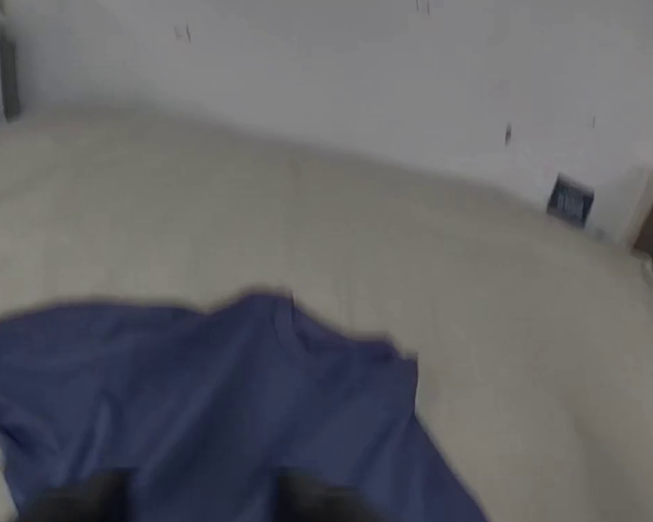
**Camera-to-point (12,201) range?**
About 43.7 centimetres.

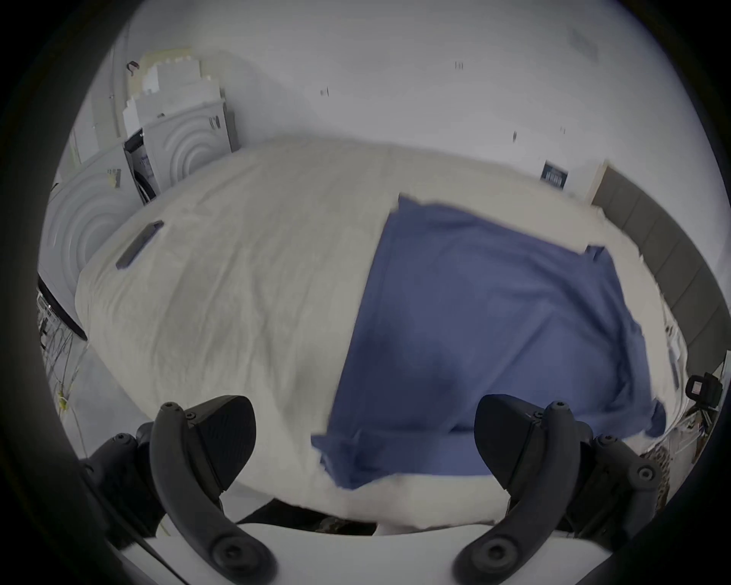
**Camera-to-point (284,414) range?**
About 16.7 centimetres.

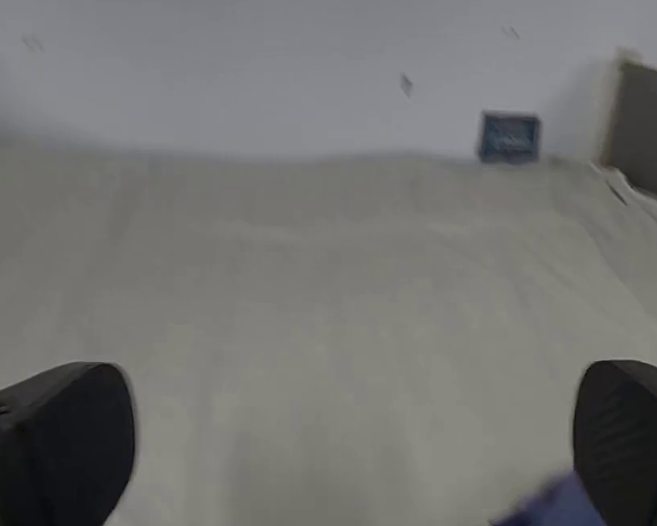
**Camera-to-point (605,260) range?**
About 68.7 centimetres.

